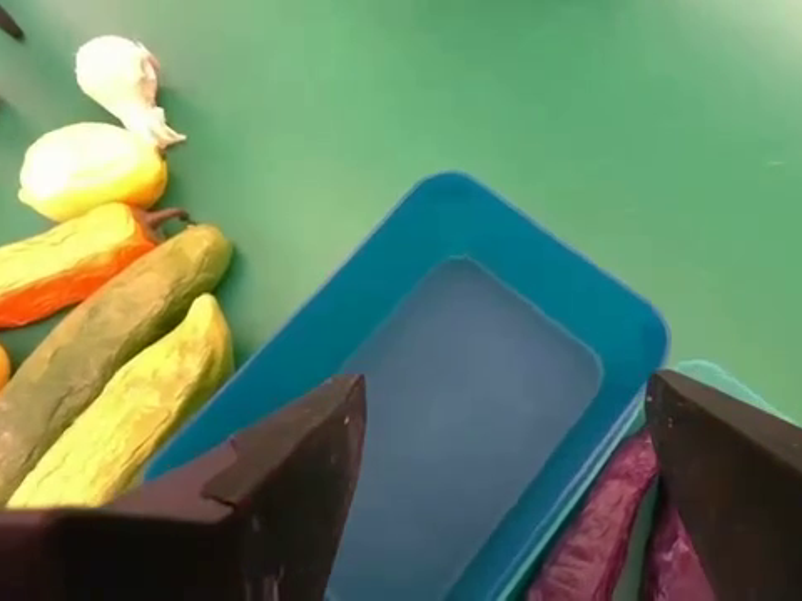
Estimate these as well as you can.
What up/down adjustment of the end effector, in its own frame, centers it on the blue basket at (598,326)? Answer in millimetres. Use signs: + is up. -48
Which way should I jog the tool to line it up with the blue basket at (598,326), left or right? right
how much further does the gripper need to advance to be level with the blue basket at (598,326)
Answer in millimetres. 144
